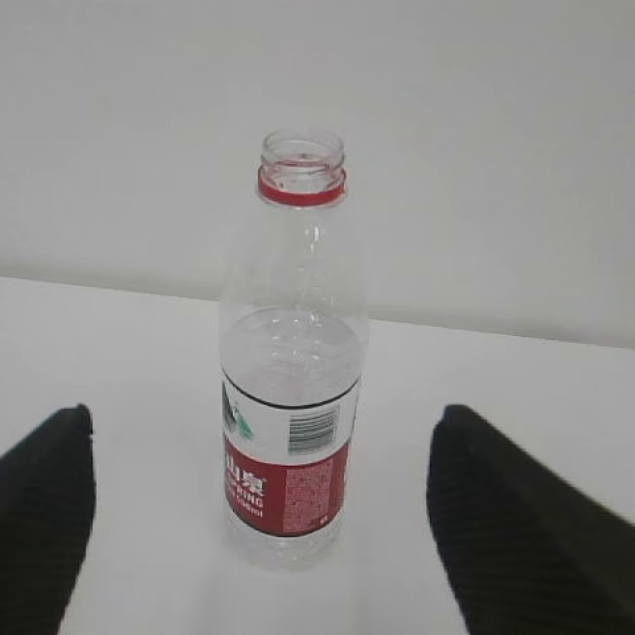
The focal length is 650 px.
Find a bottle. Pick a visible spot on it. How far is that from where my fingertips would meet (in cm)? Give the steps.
Where the fingertips would meet: pixel (258, 429), depth ≈ 12.1 cm
Bottle: pixel (293, 338), depth ≈ 25.1 cm
Forward = object depth - fingertip depth = 25.1 - 12.1 = 13.0 cm
Right of the fingertips ≈ 1.2 cm
Down from the fingertips ≈ -0.8 cm
Straight-line distance = √(forward² + right² + down²) = √(13.0² + 1.2² + (-0.8)²) = 13.1 cm
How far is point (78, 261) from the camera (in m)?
0.542
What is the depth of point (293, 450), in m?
0.278
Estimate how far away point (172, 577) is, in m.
0.334
